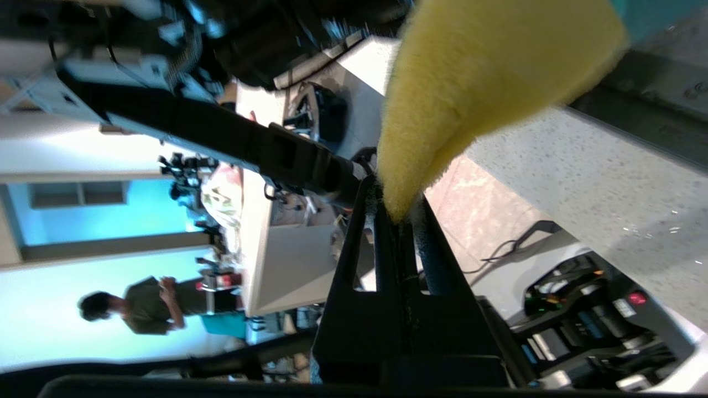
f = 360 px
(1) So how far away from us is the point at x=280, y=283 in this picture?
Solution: It's about 199.2 cm away.
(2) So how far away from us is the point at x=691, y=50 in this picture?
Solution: It's about 42.6 cm away.
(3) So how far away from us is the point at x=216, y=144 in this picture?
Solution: It's about 46.3 cm away.
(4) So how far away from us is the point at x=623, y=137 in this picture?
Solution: It's about 30.6 cm away.
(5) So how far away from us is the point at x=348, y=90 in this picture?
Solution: It's about 269.4 cm away.
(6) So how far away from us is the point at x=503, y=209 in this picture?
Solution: It's about 150.8 cm away.
